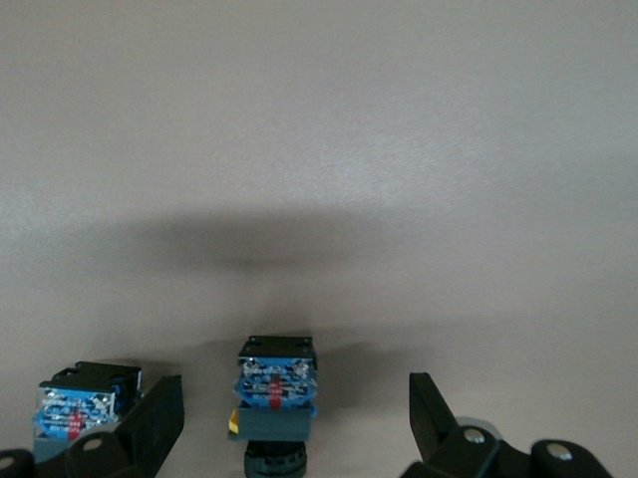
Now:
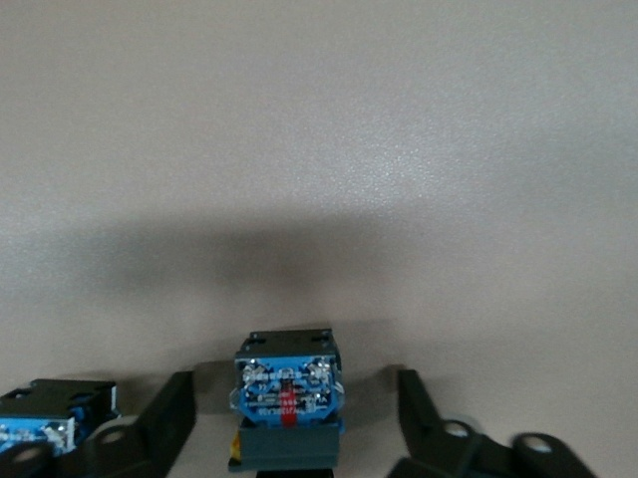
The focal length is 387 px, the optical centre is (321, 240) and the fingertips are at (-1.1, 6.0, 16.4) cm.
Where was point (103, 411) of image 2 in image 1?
[133, 389]
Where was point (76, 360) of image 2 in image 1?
[111, 348]
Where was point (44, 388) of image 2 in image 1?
[87, 369]
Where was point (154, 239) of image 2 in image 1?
[170, 237]
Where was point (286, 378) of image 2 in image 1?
[275, 373]
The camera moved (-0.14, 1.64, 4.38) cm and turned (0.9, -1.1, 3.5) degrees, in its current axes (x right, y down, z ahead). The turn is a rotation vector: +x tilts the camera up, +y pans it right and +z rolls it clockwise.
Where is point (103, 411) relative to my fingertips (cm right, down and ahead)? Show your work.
In image 1: (133, 389)
Lens distortion: small
Without the rotation = (133, 389) rotated by (-0.9, 1.1, -3.5) degrees = (150, 406)
Disparity in x = 150 - 103 = 47 px
Pixels from centre = 150 - 321 = -171 px
Depth = (focal length · move right - pixels from centre · move ahead) / disparity = (387 · (-0.14) - (-171) · 4.38) / 47 = (-54.18 - (-748.98)) / 47 = 694.8 / 47 = 14.8 cm
Right of the camera ≈ -8.5 cm
Down from the camera ≈ 6.6 cm
From the fingertips = (right, down, depth) - fingertips = (-8.5, 6.6, 14.8) - (-1.1, 6.0, 16.4) = (-7.4, 0.6, -1.6) cm
Would the fingertips close on that exact spot? no
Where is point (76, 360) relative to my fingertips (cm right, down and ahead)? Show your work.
In image 1: (111, 348)
Lens distortion: small
Without the rotation = (111, 348) rotated by (-0.9, 1.1, -3.5) degrees = (127, 366)
Disparity in x = 127 - 76 = 51 px
Pixels from centre = 127 - 321 = -194 px
Depth = (focal length · move right - pixels from centre · move ahead) / disparity = (387 · (-0.14) - (-194) · 4.38) / 51 = (-54.18 - (-849.72)) / 51 = 795.54 / 51 = 15.6 cm
Right of the camera = (x - centre x) · depth / focal length = (76 - 321) · 15.6 / 387 = -9.9 cm
Down from the camera = (y - centre y) · depth / focal length = (360 - 240) · 15.6 / 387 = 4.8 cm
From the fingertips = (right, down, depth) - fingertips = (-9.9, 4.8, 15.6) - (-1.1, 6.0, 16.4) = (-8.8, -1.2, -0.8) cm
Would the fingertips close on that exact spot? no
